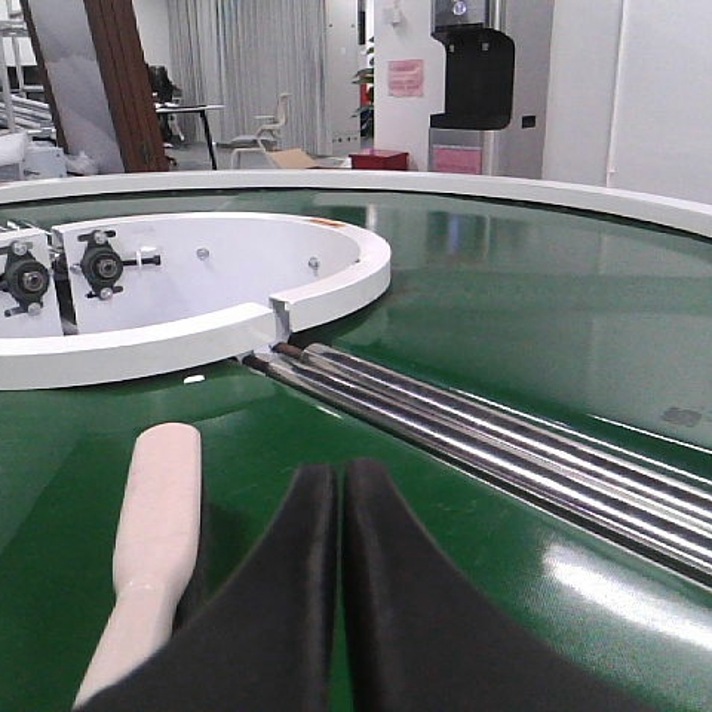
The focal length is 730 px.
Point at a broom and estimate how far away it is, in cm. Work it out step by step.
Position in the image: (157, 506)
Endpoints: (113, 560), (188, 578)
Span in the image = sqrt((188 - 113)^2 + (578 - 560)^2) = 77 px
Physical span ≈ 3.4 cm
Distance from the camera = focal length * physical span / span in the image = 730 * 3.4 / 77 = 32.2 cm
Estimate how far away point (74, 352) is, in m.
0.60
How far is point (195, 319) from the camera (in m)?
0.66
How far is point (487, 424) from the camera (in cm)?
53.8
